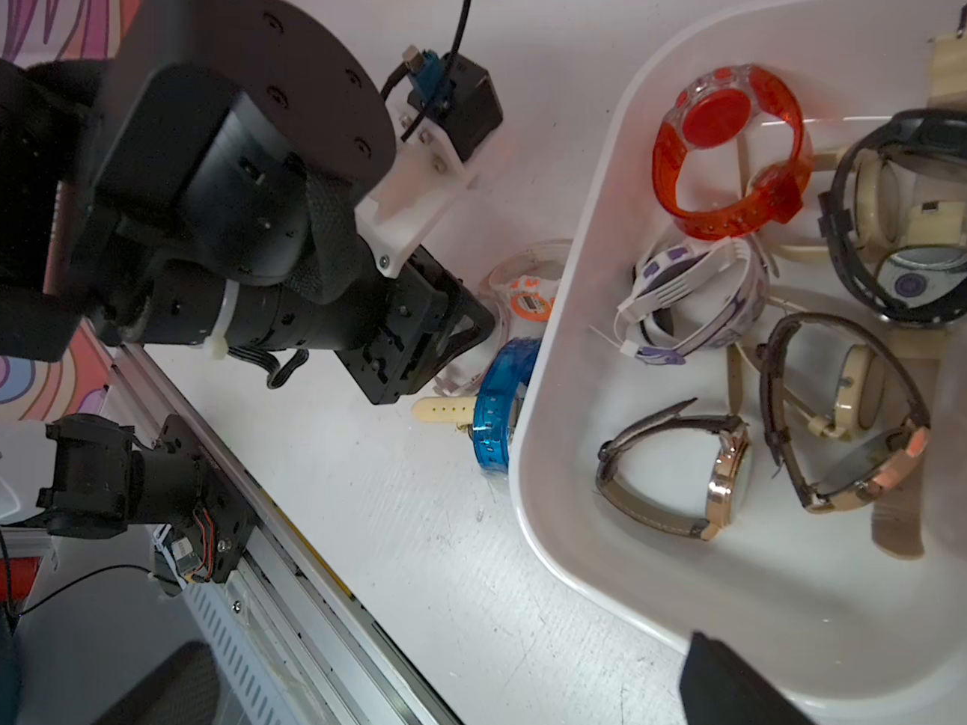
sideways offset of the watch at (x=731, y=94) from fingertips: Right: 130 millimeters
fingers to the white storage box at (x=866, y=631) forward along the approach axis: 72 millimeters
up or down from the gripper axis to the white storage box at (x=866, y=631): Down
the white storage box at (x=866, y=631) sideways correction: Right: 157 millimeters
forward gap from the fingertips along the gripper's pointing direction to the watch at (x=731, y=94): 213 millimeters
